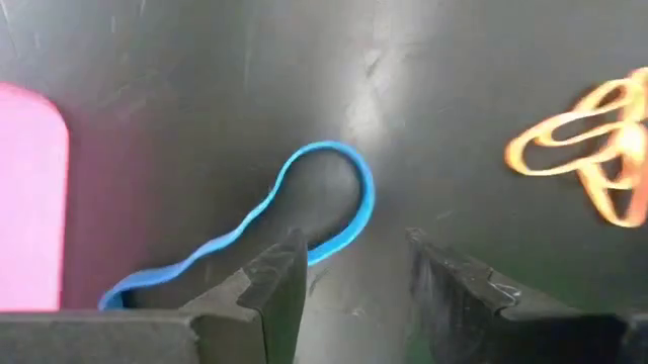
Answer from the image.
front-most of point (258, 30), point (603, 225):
point (258, 30)
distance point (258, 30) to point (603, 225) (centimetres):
23.1
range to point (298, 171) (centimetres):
17.6
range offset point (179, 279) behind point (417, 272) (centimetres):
8.3
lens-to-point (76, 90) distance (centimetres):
15.9
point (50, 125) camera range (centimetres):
15.3
